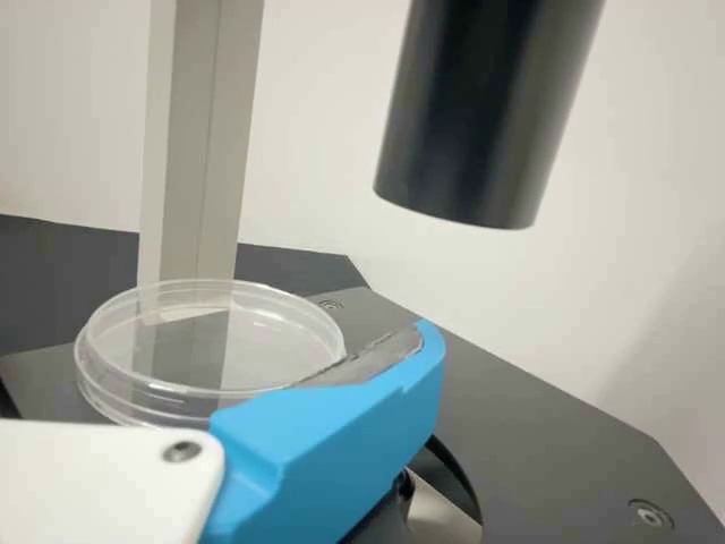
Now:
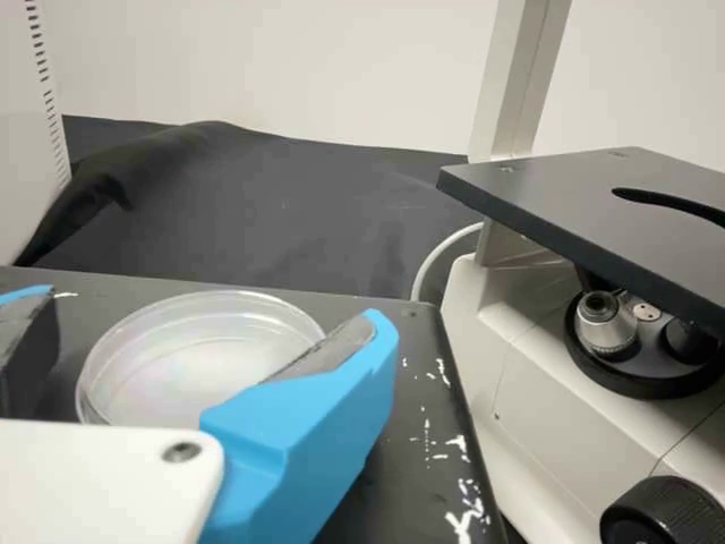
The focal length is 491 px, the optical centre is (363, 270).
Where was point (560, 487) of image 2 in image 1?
out of view
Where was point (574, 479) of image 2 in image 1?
out of view
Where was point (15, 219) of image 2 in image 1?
out of view
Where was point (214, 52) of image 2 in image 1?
out of view
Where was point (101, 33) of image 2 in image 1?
out of view
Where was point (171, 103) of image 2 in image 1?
out of view
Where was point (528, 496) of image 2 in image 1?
out of view
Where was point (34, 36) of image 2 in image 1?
out of view
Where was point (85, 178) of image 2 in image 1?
out of view
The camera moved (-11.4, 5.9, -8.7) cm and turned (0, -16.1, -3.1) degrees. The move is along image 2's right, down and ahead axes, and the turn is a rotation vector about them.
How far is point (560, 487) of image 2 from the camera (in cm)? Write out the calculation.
Match in image 1: out of view, so can't triangulate
Depth ≈ 25.5 cm
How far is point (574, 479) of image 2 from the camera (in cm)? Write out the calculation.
Match in image 1: out of view, so can't triangulate
Depth ≈ 24.6 cm
